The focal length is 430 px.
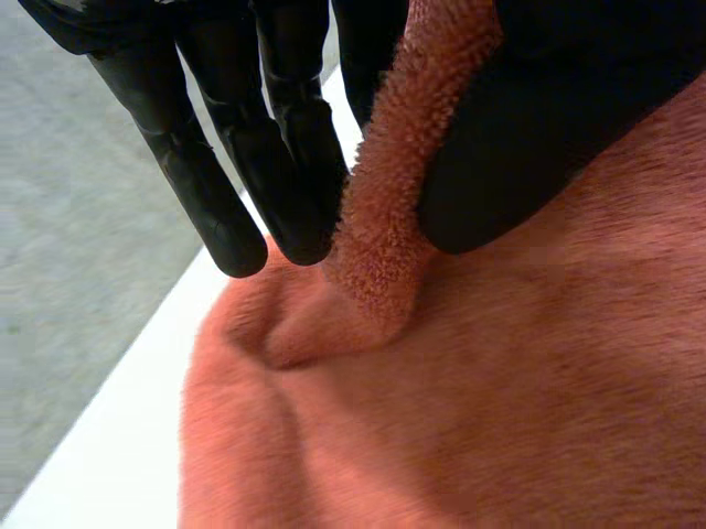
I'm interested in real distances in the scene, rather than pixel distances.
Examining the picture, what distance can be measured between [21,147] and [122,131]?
0.097 meters

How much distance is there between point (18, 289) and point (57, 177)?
119mm

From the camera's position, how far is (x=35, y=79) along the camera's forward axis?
437 millimetres

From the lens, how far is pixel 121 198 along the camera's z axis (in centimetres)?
48.1

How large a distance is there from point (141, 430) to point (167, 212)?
0.919 ft

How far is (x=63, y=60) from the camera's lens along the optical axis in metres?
0.452

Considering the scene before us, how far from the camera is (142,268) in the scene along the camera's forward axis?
49.1 cm

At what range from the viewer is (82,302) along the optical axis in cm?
45.4

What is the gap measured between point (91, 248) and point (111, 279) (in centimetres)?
3.9

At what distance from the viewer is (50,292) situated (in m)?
0.438

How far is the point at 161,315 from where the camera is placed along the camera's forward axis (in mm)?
462

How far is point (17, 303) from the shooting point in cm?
42.2

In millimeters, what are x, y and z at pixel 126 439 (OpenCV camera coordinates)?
(-169, 127, 319)

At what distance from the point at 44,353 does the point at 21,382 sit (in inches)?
1.29

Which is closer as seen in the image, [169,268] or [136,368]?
[136,368]

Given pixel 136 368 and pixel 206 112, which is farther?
pixel 206 112

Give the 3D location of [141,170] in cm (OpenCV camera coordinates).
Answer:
(-24.3, -11.2, 49.4)

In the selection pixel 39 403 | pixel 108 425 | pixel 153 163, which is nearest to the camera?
pixel 108 425

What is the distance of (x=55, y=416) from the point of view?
1.434ft

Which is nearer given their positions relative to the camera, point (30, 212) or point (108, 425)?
point (108, 425)

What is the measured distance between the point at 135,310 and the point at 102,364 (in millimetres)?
65

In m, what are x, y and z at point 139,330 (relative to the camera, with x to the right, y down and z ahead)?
(-0.242, 0.070, 0.486)

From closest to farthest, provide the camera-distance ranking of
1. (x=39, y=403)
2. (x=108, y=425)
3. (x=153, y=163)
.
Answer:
1. (x=108, y=425)
2. (x=39, y=403)
3. (x=153, y=163)
